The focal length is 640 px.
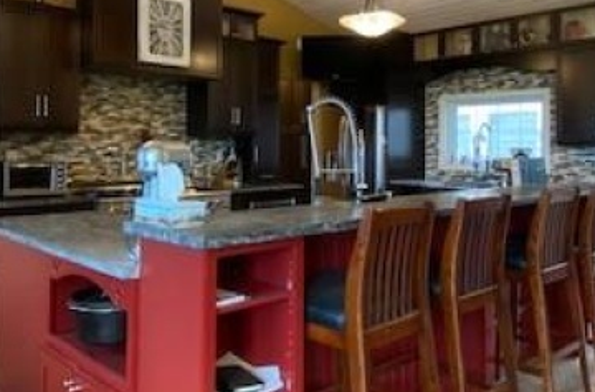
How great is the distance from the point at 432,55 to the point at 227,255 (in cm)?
554

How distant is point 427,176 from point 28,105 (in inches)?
172

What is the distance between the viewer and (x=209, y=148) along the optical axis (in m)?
6.08

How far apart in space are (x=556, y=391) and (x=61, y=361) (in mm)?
2436

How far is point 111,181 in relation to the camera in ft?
17.2

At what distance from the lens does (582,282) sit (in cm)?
337

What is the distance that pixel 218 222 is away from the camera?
2000 mm

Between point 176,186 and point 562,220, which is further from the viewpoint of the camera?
point 562,220

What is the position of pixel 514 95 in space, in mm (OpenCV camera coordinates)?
(2273, -1073, 6588)

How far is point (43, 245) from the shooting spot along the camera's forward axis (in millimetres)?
2329

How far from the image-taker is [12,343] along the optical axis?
286 cm

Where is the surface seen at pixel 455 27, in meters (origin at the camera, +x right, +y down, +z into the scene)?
(1.69, -1.82, 6.68)

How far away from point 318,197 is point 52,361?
1366mm

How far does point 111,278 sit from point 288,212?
0.65 meters

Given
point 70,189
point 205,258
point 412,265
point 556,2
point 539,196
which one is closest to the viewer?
point 205,258

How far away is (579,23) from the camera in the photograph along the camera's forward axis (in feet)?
19.2

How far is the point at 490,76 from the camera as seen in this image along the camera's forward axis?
6.80 metres

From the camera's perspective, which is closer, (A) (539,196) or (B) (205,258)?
(B) (205,258)

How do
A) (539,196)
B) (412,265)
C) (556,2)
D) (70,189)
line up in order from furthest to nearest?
(556,2) → (70,189) → (539,196) → (412,265)

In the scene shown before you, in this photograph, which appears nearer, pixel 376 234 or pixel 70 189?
pixel 376 234

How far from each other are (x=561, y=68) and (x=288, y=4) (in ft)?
9.37

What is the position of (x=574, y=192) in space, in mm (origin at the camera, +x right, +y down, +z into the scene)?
(1280, -25, 2953)

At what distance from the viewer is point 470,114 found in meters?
7.06
